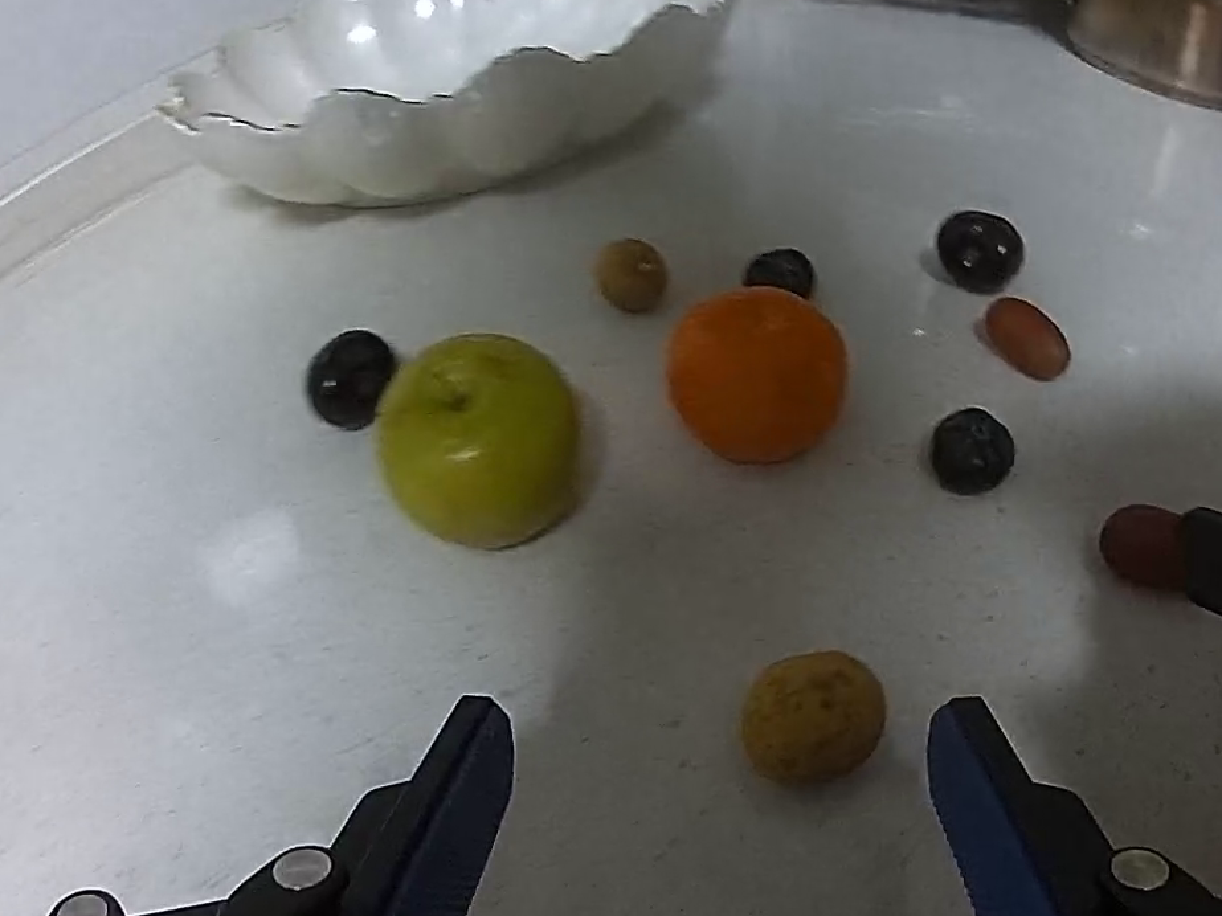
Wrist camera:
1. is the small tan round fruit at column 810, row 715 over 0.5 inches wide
yes
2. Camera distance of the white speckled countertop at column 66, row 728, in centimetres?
Depth: 15.7 centimetres.
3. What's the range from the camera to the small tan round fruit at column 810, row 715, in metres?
Maybe 0.138 metres.
